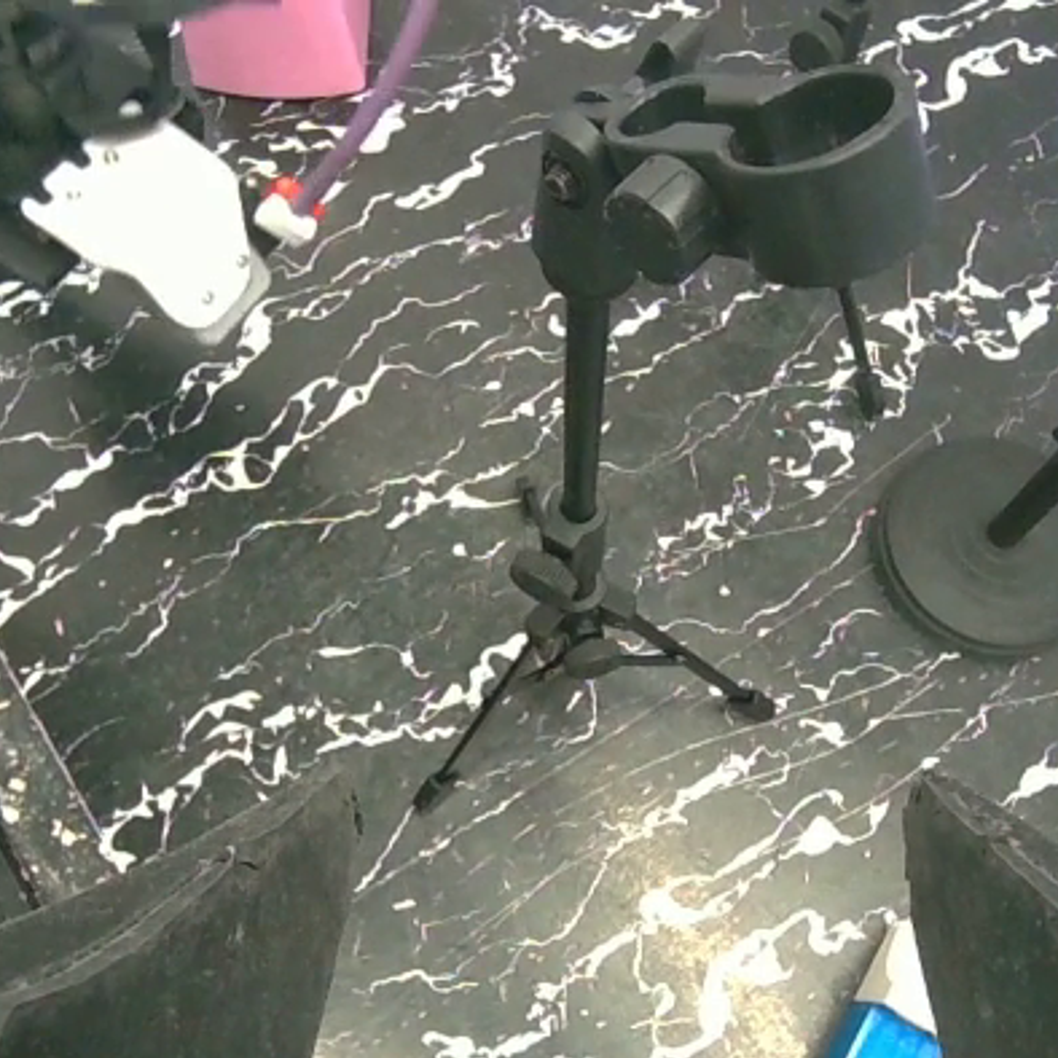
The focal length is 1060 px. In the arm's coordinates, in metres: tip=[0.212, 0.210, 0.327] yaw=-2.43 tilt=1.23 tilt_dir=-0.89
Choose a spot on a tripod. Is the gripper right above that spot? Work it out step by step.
Tripod: pixel (675, 167)
Going straight down, the gripper lands at: (578, 966)
Offset right in the picture ≈ 0.006 m
Offset up in the picture ≈ 0.091 m
Picture right, in the arm's axes = (cos(yaw), sin(yaw)) = (cos(-2.43), sin(-2.43)) = (-0.757, -0.653)
Picture up, in the arm's axes = (-sin(yaw), cos(yaw)) = (0.653, -0.757)
Move = offset right × picture right + offset up × picture up = 0.006 × (-0.757, -0.653) + 0.091 × (0.653, -0.757) = (0.055, -0.073) m
Target = tip + move = (0.212, 0.210) + (0.055, -0.073) = (0.267, 0.137) m
Length of the move = √(0.055² + (-0.073)²) = 0.091 m
Lined up (within 0.02 m)? 0.091 ≥ 0.02, so no
